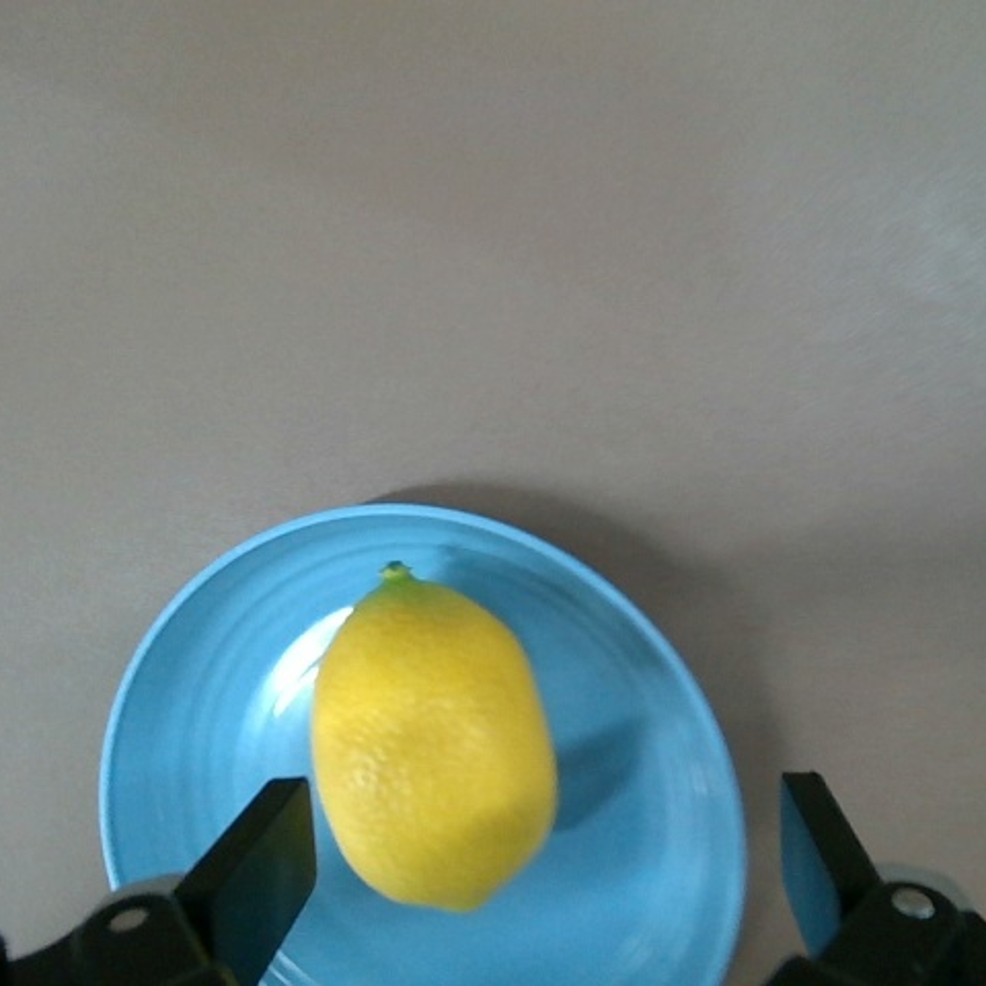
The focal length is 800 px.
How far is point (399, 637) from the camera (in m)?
0.197
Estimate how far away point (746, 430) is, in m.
0.227
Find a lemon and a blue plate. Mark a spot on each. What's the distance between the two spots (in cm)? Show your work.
Lemon: at (434, 746), depth ≈ 18.8 cm
Blue plate: at (648, 824), depth ≈ 22.7 cm
Difference across the image ≈ 6.3 cm
Depth difference = 22.7 - 18.8 = 3.9 cm
Total distance = √(difference across the image² + depth difference²) = √(6.3² + 3.9²) = 7.4 cm
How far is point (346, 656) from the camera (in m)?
0.200
